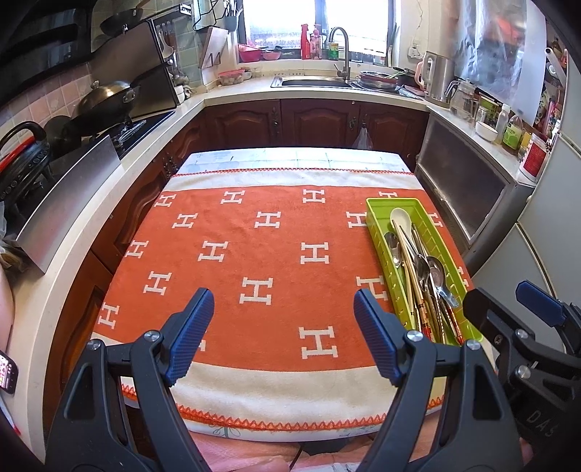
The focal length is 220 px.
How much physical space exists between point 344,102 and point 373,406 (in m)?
1.05

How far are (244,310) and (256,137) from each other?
88.5 cm

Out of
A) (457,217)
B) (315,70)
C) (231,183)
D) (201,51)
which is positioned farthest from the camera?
(315,70)

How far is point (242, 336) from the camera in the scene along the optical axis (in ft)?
0.89

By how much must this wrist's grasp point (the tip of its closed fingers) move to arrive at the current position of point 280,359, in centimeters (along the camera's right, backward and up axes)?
(-0.6, -11.9, -13.1)

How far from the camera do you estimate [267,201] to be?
0.46m

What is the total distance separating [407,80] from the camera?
40.44 inches

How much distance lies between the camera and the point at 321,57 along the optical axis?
114.4 centimetres

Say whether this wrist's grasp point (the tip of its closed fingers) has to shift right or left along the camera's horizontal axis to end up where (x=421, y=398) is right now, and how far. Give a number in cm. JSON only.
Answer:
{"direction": "right", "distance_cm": 4.1}

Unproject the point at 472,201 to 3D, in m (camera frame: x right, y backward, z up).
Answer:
(0.715, -0.626, 0.103)

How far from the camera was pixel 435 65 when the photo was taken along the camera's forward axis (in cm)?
72.2

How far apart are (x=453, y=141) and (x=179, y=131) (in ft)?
3.59

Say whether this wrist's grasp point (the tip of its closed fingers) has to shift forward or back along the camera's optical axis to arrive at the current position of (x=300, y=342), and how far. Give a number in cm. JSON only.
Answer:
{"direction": "forward", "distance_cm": 13.5}

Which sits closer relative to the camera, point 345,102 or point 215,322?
point 215,322

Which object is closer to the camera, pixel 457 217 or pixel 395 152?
pixel 457 217

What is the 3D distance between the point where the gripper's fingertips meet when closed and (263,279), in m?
0.21

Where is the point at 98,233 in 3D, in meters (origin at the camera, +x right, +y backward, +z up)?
(-0.386, -0.345, -0.010)

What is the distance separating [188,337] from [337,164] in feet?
1.83

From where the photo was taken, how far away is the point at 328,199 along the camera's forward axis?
0.46 metres

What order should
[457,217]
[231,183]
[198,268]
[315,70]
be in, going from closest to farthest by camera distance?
1. [198,268]
2. [231,183]
3. [457,217]
4. [315,70]

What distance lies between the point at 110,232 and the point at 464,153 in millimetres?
1171

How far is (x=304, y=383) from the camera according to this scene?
0.23m

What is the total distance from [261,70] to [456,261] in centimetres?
145.0

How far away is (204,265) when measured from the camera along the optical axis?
1.160 feet

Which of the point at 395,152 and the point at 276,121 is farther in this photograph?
the point at 395,152

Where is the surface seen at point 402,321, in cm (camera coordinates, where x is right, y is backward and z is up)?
(16.0, -25.7, -12.6)

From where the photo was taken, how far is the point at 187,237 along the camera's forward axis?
399 mm
